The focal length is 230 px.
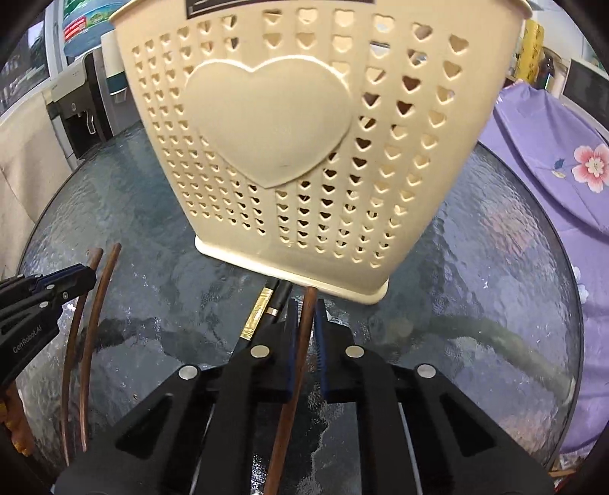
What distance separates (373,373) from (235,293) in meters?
0.098

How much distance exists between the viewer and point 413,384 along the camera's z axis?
0.206 ft

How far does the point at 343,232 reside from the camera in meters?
0.095

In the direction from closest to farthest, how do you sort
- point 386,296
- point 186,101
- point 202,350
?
point 186,101 → point 202,350 → point 386,296

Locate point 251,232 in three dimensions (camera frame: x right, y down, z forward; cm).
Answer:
(-2.7, -0.7, 11.6)

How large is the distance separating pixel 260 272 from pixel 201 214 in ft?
0.163

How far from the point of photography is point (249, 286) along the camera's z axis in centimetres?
14.1

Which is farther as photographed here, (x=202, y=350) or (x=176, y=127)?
(x=202, y=350)

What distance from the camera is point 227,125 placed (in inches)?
2.57

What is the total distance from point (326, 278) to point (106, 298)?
0.537ft

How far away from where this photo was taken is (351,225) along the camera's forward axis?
0.090 m

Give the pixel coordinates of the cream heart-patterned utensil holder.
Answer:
(305, 133)

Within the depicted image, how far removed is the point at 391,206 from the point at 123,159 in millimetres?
355

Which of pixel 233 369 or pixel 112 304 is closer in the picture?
pixel 233 369

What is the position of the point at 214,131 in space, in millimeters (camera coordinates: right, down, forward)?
(-31, -39, 68)

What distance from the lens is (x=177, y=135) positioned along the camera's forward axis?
0.075m

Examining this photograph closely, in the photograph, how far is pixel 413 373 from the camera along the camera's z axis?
0.066 metres

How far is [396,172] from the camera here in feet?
0.212
